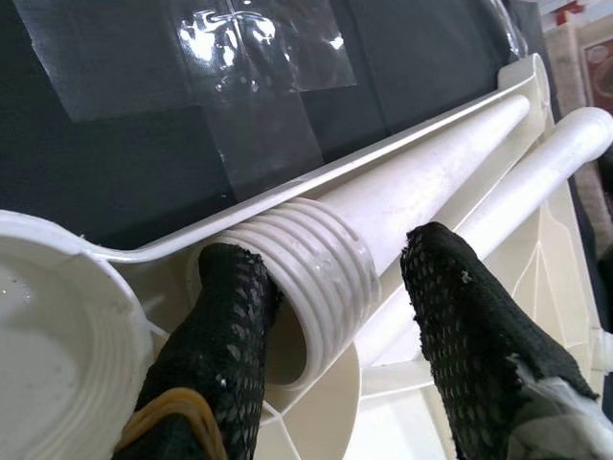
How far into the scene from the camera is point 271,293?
0.09 metres

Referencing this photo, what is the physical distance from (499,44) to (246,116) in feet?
1.21

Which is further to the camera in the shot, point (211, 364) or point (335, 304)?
point (335, 304)

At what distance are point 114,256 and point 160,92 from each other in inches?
2.34

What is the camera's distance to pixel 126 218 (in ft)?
0.35

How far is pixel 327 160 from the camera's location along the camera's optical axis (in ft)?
0.57

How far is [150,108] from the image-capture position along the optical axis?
116 millimetres

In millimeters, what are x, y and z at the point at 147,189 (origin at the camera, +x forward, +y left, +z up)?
(112, 45, 10)

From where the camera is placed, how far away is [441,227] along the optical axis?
93 millimetres

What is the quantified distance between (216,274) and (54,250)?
33 millimetres

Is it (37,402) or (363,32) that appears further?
(363,32)

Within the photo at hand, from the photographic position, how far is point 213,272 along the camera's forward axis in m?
0.08

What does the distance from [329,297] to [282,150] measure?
0.252 ft

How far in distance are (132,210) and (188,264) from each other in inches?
0.84

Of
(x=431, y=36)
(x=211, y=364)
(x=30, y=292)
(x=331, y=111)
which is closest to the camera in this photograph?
(x=211, y=364)

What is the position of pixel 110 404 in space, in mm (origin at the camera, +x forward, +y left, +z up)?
(89, 45, -42)

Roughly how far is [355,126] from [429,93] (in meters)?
0.10

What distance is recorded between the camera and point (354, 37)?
204mm

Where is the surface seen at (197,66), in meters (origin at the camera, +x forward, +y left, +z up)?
(0.130, 0.036, 0.053)

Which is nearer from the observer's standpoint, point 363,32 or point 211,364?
point 211,364

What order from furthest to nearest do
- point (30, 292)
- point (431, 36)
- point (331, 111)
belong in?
point (431, 36), point (331, 111), point (30, 292)

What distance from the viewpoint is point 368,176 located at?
162 millimetres

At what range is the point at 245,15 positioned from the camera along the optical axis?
5.83 inches
